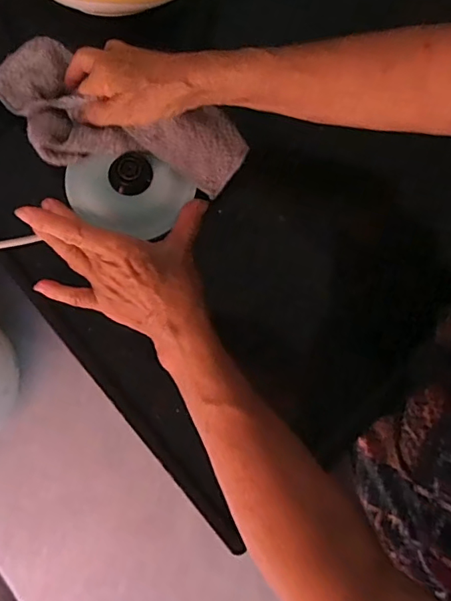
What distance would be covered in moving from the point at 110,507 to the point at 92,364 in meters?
0.93

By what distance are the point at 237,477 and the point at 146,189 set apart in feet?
0.74

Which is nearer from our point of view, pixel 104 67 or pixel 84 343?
pixel 104 67

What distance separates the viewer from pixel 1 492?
45.42 inches

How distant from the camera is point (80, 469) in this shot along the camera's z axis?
1.25 meters

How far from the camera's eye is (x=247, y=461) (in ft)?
1.09

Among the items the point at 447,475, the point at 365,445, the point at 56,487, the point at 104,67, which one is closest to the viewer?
the point at 447,475

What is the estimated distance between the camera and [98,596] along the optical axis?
45.15 inches

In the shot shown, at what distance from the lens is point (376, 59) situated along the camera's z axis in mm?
321

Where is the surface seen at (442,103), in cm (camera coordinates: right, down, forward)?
(13.4, -12.8, 32.8)

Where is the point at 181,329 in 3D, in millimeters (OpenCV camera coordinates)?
(-34, 17, 362)

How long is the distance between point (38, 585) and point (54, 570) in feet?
0.13

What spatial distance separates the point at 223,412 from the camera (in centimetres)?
34.4

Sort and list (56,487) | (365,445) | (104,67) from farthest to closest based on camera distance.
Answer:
(56,487)
(365,445)
(104,67)

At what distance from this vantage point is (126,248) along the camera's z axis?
14.65 inches

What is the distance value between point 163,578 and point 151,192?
3.404ft

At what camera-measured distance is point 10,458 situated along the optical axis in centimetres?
119.5

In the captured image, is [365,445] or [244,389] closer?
[244,389]

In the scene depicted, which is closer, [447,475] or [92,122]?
[447,475]

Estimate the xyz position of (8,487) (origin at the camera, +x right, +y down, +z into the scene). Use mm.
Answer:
(-494, 407, 1167)

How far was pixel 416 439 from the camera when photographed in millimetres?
390

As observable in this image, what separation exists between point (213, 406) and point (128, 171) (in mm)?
192

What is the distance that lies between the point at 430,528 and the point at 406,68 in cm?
26.1
